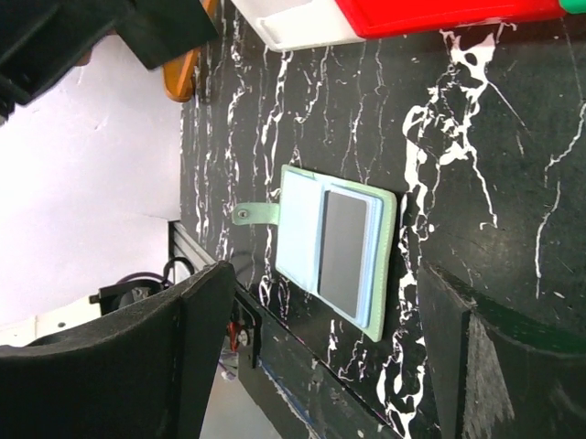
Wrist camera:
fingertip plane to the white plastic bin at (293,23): 20.5 cm.
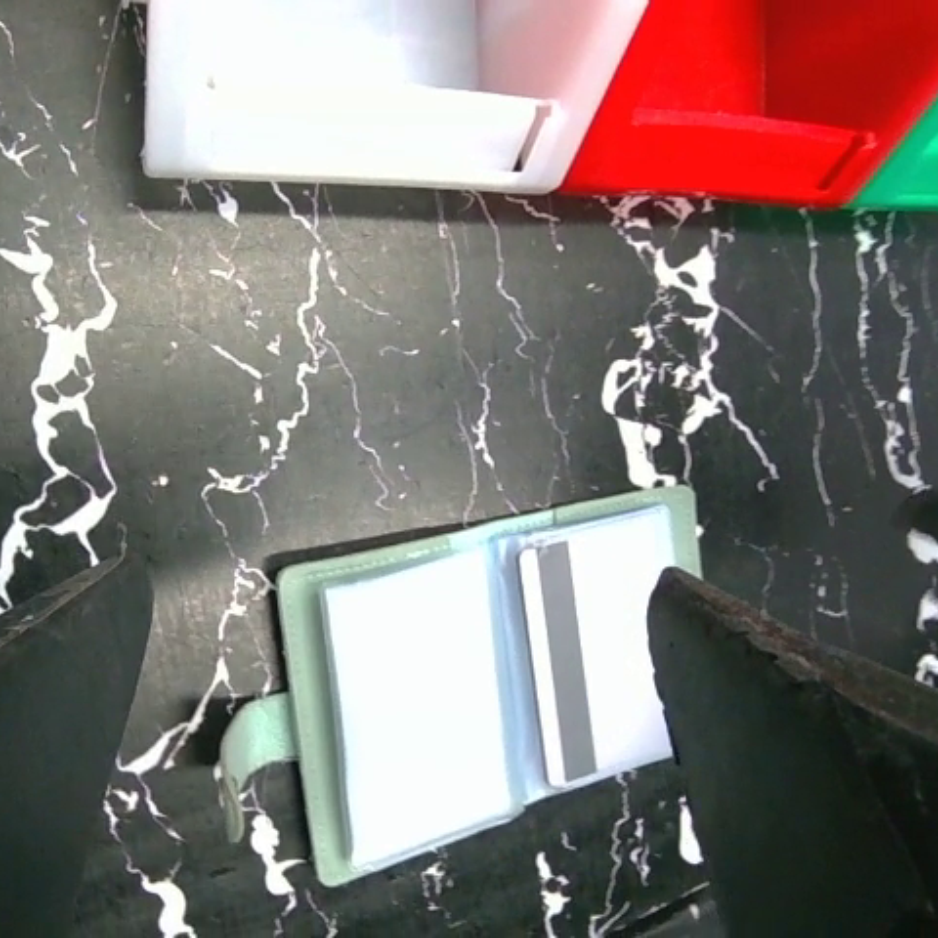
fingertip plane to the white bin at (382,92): 13.0 cm.
